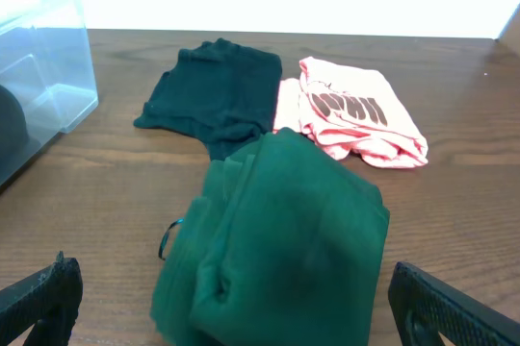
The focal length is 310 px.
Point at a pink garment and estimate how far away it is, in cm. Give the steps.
Position in the image: (339, 106)
Endpoints: (278, 98), (416, 127)
Size in pixels = sqrt((416 - 278)^2 + (127 - 98)^2) = 141 px
Physical size ≈ 15.7 cm
Distance = focal length * physical size / size in pixels = 310 * 15.7 / 141 = 34.5 cm
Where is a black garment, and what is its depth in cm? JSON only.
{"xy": [211, 104], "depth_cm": 36.3}
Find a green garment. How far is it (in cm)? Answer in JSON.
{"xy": [269, 277], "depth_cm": 17.1}
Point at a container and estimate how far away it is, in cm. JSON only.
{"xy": [13, 96], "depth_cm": 24.8}
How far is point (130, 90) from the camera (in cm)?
41.2
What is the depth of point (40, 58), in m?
0.267
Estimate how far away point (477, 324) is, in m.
0.061
